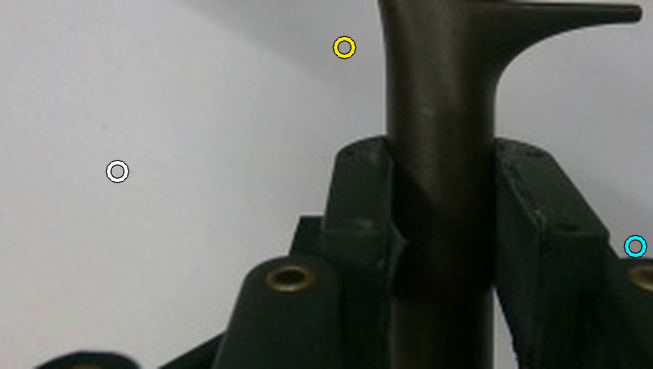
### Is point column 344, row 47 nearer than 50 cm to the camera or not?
Yes.

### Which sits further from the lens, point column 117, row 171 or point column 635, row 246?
Point column 117, row 171.

